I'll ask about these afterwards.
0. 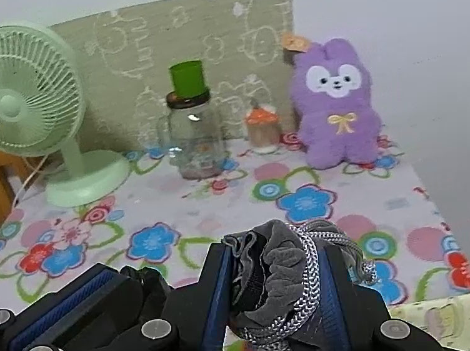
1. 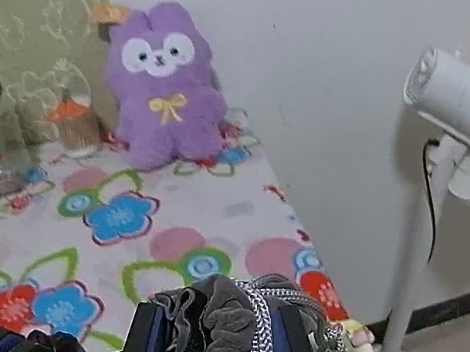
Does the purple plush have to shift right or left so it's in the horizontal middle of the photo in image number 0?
Left.

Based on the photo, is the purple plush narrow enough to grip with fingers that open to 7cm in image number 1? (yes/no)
No.

